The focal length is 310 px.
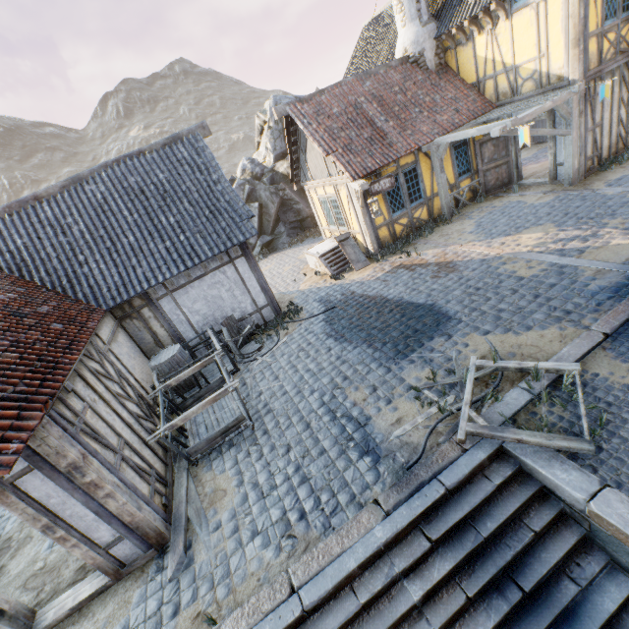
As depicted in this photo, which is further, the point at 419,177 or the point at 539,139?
the point at 539,139

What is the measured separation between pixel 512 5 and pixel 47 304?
15319 millimetres

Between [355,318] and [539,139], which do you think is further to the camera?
[539,139]

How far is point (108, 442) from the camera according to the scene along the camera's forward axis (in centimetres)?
495

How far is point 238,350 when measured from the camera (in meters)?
9.02

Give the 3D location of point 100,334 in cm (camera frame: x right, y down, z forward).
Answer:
(-478, 45, 703)

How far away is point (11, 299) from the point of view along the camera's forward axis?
6.49m

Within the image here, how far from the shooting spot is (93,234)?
27.1 ft

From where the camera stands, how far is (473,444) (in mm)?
4500

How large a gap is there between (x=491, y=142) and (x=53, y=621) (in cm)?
1679

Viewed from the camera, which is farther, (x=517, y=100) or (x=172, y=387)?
(x=517, y=100)

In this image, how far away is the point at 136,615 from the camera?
14.3 ft

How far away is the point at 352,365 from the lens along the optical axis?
7.11 meters

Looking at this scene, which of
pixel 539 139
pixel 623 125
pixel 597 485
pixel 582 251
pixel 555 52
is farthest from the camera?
pixel 539 139

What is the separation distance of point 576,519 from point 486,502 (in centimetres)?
102

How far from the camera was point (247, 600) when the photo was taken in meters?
4.00

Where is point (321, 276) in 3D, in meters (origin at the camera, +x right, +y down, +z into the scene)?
(0.29, -1.49, 12.35)

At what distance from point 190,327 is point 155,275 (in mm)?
2036

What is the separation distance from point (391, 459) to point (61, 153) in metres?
105

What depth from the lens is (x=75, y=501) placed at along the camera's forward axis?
14.1 feet

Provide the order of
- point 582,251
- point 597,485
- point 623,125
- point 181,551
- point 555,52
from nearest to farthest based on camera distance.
point 597,485 → point 181,551 → point 582,251 → point 555,52 → point 623,125

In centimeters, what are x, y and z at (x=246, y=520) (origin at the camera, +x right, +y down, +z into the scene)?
(-107, 322, 493)

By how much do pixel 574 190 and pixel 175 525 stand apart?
14.1 meters
